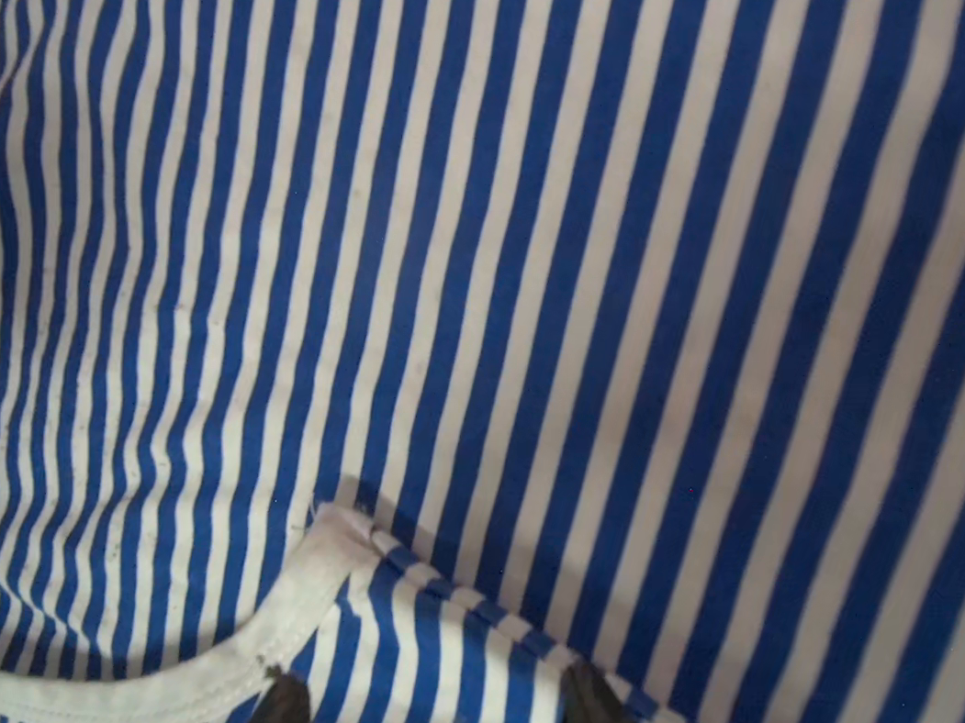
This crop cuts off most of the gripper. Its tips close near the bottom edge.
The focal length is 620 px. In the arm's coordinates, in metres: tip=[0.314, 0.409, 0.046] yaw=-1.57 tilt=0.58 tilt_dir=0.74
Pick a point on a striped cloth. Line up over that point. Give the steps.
Striped cloth: at (700, 213)
Where the gripper would land: (486, 621)
Gap right in the image ≈ 0.037 m
Gap up in the image ≈ 0.072 m
Image right, in the arm's axes = (cos(yaw), sin(yaw)) = (cos(-1.57), sin(-1.57)) = (0.001, -1.000)
Image up, in the arm's axes = (-sin(yaw), cos(yaw)) = (1.000, 0.001)
Move = gap right × image right + gap up × image up = 0.037 × (0.001, -1.000) + 0.072 × (1.000, 0.001) = (0.072, -0.037) m
Target = tip + move = (0.314, 0.409) + (0.072, -0.037) = (0.386, 0.372) m
Distance to move = √(0.072² + (-0.037)²) = 0.081 m
Already lined up (within 0.02 m)? 0.081 ≥ 0.02, so no
